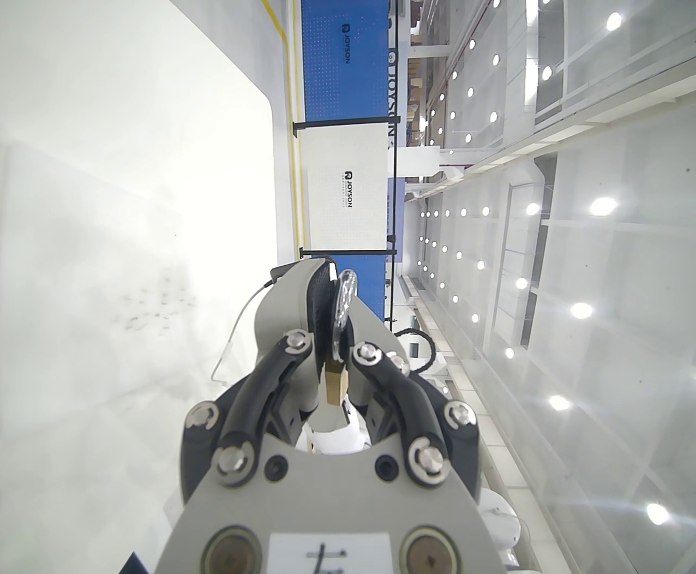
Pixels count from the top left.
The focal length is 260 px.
<question>Between the point at [313, 169] and the point at [576, 64], what's closest to the camera?
(1) the point at [576, 64] (2) the point at [313, 169]</question>
<answer>(2)</answer>
<question>Which is at less depth: the point at [565, 148] or the point at [104, 496]?
(1) the point at [104, 496] (2) the point at [565, 148]</question>
<answer>(1)</answer>
<question>Compare the depth of the point at [252, 105] and the point at [380, 217]; which is closer to the camera?
(1) the point at [380, 217] (2) the point at [252, 105]</question>
<answer>(2)</answer>
<question>what depth is the point at [601, 292] at
(1) 8.58 m (2) 4.62 m (3) 1.34 m (4) 2.49 m</question>
<answer>(2)</answer>
